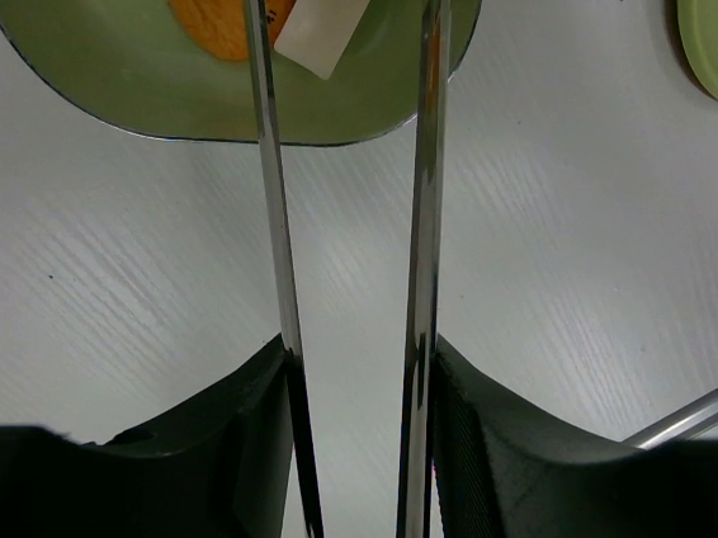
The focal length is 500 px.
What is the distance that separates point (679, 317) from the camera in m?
0.264

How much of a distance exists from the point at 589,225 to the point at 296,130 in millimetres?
147

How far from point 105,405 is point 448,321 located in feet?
0.540

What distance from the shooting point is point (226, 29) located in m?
0.169

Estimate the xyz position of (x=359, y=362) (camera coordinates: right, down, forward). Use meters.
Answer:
(0.000, 0.045, 0.239)

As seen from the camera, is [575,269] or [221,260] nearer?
[221,260]

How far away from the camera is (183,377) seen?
0.226 meters

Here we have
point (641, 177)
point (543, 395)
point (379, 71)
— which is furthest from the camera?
point (543, 395)

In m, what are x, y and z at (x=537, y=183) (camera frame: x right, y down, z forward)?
(0.079, -0.038, 0.220)

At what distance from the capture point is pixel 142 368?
220 mm

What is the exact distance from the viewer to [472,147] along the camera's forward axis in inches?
8.23

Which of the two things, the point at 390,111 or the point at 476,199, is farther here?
the point at 476,199

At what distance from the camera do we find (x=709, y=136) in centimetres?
22.6

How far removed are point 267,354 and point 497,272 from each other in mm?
143

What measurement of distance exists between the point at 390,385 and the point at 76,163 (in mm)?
168

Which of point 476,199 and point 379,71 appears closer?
point 379,71

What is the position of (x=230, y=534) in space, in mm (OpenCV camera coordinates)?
(-20, 41, 75)

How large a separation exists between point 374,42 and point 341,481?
0.215 meters

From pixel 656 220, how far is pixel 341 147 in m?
0.157

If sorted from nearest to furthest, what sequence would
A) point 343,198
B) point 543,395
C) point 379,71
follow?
point 379,71
point 343,198
point 543,395

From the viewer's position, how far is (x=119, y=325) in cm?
21.1

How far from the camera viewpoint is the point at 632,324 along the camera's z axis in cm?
26.0

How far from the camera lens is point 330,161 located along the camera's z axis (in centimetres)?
20.1
